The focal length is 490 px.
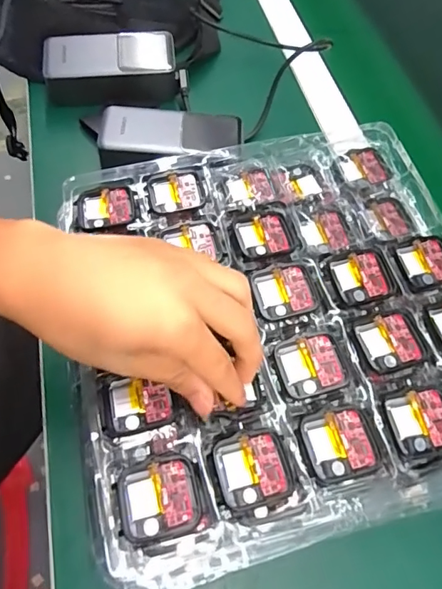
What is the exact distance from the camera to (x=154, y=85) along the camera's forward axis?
1.559 feet

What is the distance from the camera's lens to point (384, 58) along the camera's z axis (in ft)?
5.204

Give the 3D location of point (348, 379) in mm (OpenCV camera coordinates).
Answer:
(79, 50, 326)

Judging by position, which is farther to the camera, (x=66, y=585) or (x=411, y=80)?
(x=411, y=80)

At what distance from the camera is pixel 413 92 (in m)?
1.621

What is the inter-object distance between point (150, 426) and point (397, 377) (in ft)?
0.517

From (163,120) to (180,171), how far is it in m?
0.070

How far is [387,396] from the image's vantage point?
32.7 centimetres

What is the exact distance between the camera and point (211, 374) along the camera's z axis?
0.273 metres

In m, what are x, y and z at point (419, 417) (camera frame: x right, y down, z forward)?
(0.120, 0.071, 0.325)

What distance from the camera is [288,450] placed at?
1.022ft

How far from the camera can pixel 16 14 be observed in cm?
43.0

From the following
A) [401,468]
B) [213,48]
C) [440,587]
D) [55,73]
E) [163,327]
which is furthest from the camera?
[213,48]

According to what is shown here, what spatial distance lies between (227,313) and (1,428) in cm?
36.6

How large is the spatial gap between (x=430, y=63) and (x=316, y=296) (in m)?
1.552

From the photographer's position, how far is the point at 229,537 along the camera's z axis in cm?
28.8

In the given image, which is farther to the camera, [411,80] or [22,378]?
[411,80]

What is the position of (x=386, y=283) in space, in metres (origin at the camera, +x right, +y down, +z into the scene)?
(0.116, -0.011, 0.356)

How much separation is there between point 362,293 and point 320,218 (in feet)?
0.233

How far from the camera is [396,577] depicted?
1.152ft

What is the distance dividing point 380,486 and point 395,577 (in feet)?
0.249

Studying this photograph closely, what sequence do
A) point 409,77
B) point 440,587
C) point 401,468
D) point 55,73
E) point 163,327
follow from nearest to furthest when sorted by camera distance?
1. point 163,327
2. point 401,468
3. point 440,587
4. point 55,73
5. point 409,77

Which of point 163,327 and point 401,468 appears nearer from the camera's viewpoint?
point 163,327
